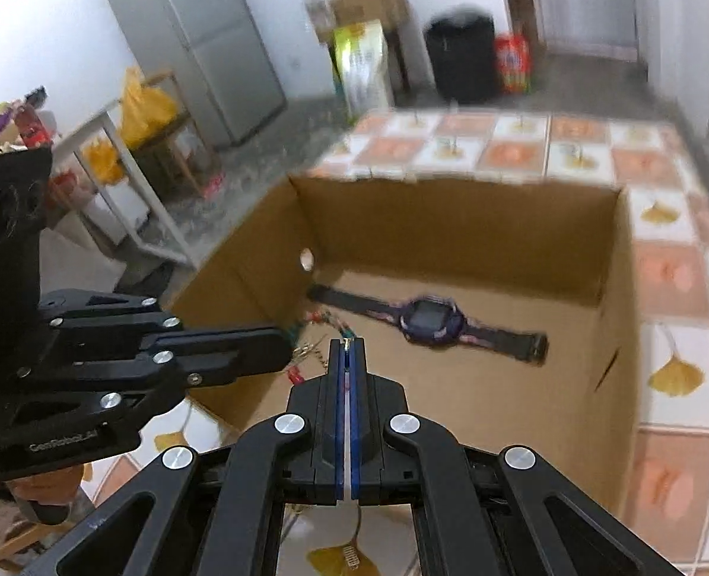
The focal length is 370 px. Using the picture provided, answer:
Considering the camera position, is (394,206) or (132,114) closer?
(394,206)

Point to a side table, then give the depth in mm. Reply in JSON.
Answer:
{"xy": [124, 155], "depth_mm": 949}

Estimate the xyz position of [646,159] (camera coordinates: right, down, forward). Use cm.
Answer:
(40.7, -16.9, 35.7)

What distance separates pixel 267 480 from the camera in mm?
63

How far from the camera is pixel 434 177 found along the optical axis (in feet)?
0.877

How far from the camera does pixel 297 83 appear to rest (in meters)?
2.302

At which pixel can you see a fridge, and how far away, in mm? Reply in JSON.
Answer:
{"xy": [200, 34], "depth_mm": 1630}

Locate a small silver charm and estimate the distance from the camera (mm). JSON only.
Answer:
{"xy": [351, 559], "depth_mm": 200}

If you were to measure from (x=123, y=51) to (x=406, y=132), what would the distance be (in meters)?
2.412

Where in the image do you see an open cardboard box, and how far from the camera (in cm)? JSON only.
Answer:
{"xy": [615, 324], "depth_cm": 18.9}

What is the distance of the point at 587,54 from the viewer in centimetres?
183.9

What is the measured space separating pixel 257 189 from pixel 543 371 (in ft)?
5.289

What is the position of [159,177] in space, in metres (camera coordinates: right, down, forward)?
(-1.175, -0.649, 1.882)

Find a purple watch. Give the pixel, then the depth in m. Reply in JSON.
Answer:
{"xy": [431, 321], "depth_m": 0.296}

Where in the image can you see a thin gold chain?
[305, 351]

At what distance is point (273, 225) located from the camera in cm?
32.8

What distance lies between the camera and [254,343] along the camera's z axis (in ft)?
0.445

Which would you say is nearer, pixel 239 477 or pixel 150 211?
pixel 239 477

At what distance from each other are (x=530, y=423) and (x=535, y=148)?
0.387m

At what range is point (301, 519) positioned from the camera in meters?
0.230

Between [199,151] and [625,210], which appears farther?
[199,151]

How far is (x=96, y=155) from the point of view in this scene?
1.528m

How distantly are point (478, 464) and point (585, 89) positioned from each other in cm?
218.8
